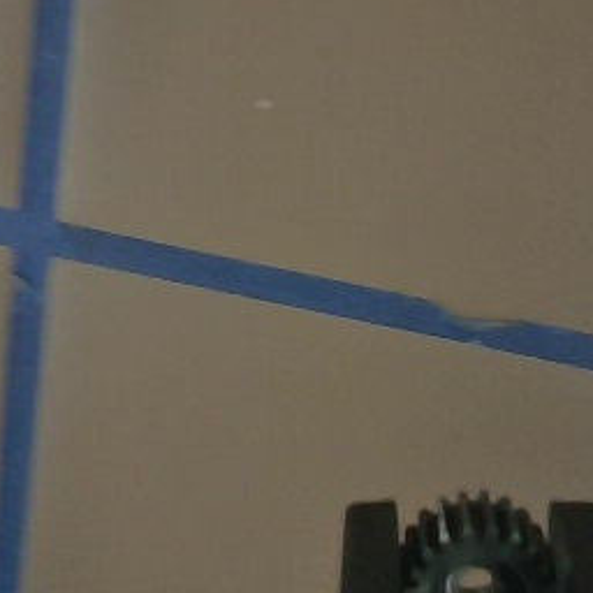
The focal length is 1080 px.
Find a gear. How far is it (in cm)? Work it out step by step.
Location: (478, 568)
Endpoints: (405, 583), (553, 577)
Size in the image = sqrt((553 - 405)^2 + (583 - 577)^2) = 148 px
Real size ≈ 1.9 cm
Distance from the camera = focal length * real size / size in the image = 1080 * 1.9 / 148 = 13.9 cm
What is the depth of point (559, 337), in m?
0.281
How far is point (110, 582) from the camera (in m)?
0.315
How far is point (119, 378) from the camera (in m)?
0.293
